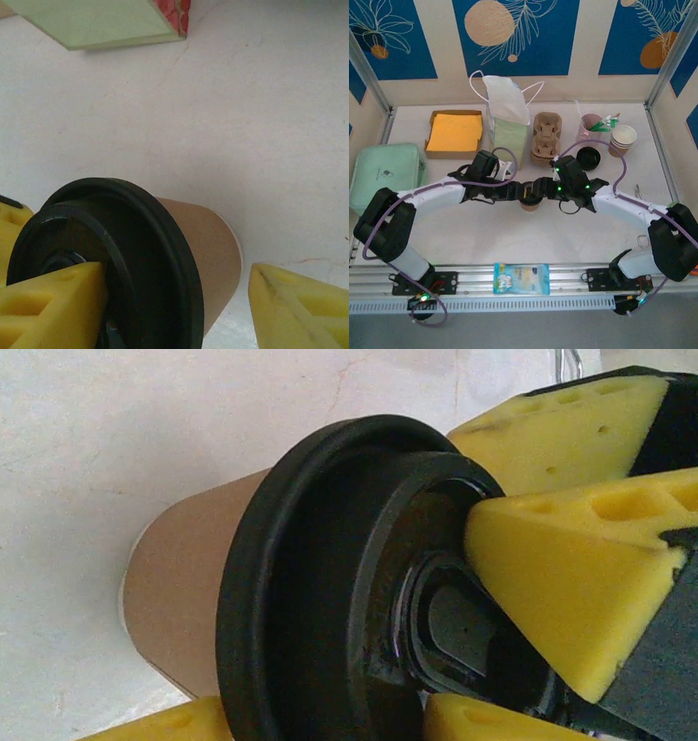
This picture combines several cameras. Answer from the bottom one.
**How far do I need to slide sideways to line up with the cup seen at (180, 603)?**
It's 3.5 cm to the left.

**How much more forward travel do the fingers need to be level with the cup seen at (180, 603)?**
2.5 cm along the approach axis.

